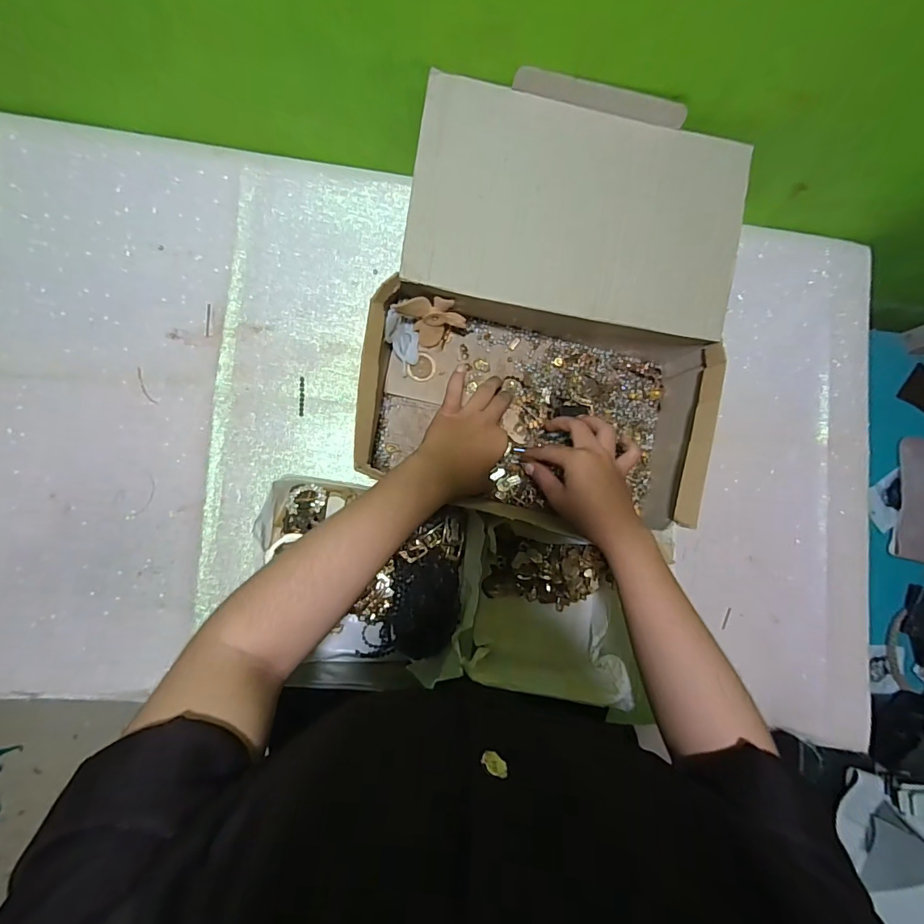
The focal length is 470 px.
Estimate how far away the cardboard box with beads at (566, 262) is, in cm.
46.7
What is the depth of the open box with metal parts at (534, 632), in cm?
48.8
